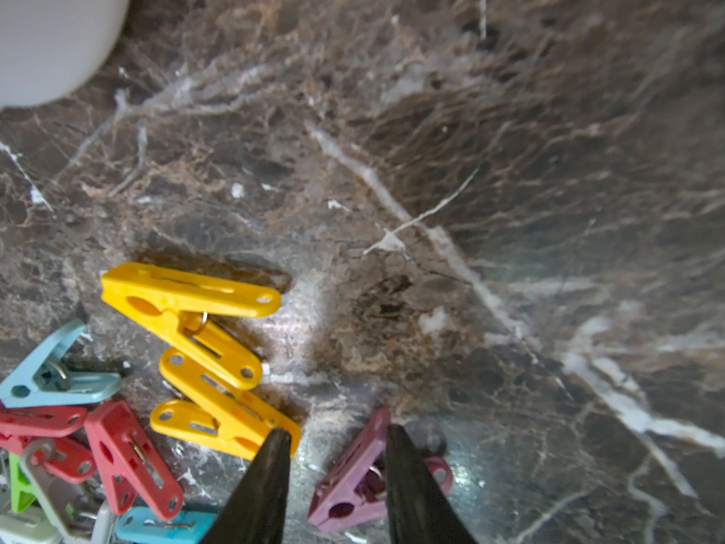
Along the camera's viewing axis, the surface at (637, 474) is 4.1 inches out.
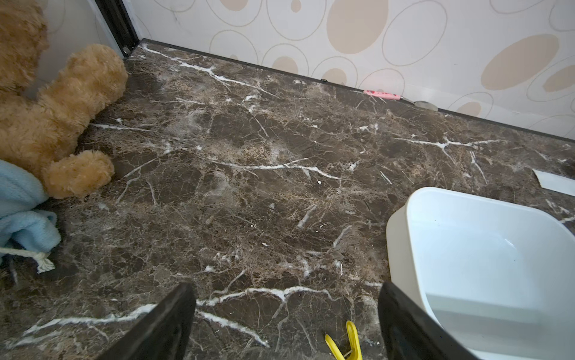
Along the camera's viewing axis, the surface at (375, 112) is 15.9 inches out.
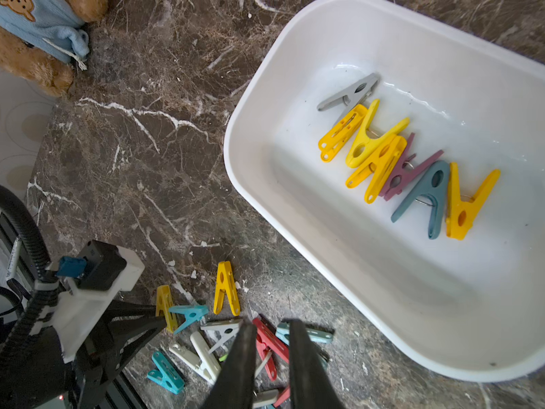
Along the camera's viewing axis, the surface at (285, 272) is 9.6 inches out.
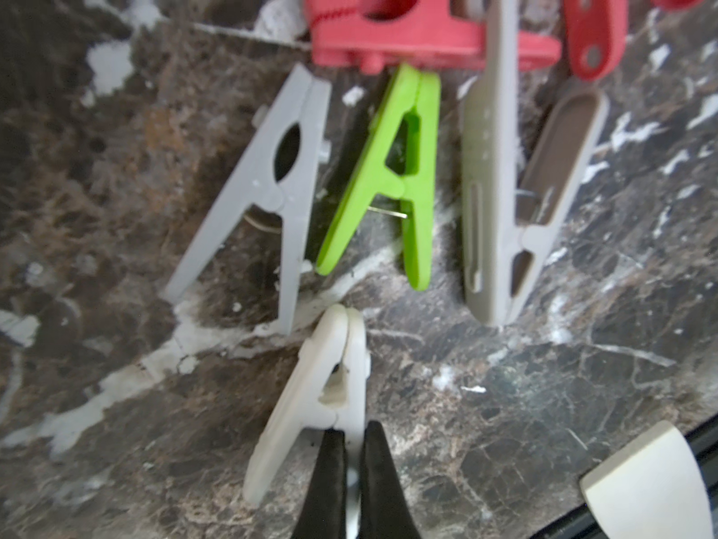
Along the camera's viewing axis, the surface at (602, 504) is 5.4 inches out.
